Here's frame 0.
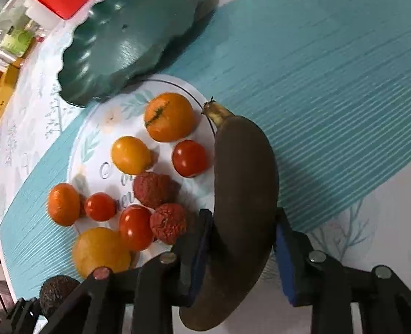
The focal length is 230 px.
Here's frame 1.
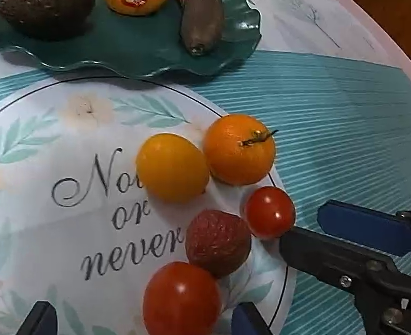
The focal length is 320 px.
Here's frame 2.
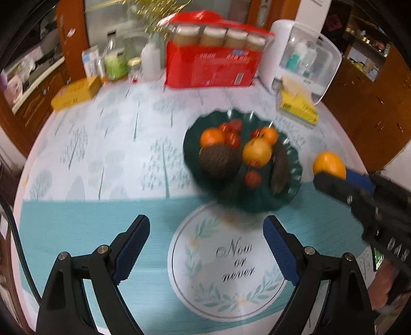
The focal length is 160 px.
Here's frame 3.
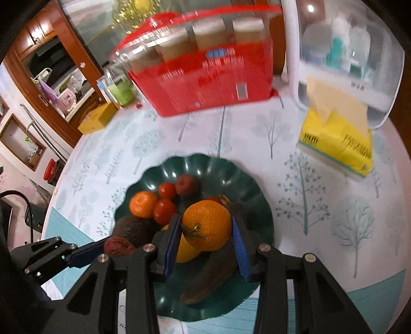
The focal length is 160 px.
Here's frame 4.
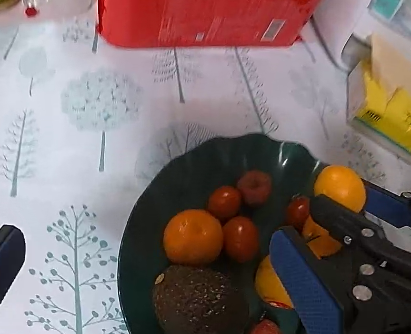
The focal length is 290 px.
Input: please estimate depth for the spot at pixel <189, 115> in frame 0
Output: Somewhere near 16.6 cm.
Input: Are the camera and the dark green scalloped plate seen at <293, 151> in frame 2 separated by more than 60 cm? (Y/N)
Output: N
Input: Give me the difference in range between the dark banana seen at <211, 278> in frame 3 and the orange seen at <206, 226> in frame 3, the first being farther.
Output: The dark banana seen at <211, 278> in frame 3 is farther by 3.7 cm.
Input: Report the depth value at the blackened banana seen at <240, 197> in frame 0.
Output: 10.4 cm or so.
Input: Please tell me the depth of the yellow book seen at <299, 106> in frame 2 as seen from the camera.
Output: About 36.8 cm.
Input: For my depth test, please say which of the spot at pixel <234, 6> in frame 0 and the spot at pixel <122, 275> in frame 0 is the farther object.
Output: The spot at pixel <234, 6> in frame 0, it's more distant.
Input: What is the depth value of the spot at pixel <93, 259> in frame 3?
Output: About 10.4 cm.
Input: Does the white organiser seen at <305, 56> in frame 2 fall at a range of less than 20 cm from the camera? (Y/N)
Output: N
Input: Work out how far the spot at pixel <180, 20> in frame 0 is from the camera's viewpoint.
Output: The depth is 19.7 cm.
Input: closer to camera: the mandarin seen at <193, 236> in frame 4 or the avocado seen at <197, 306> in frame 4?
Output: The nearer one is the avocado.
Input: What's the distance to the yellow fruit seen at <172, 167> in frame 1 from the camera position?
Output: 14.5 cm from the camera.
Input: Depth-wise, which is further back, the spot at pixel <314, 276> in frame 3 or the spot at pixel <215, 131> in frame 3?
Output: The spot at pixel <215, 131> in frame 3, by depth.
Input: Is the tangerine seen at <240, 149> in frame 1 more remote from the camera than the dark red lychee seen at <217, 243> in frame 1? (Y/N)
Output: Y
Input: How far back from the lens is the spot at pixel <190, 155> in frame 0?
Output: The depth is 15.6 cm.
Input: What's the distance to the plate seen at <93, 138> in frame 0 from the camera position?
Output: Its depth is about 23.3 cm.
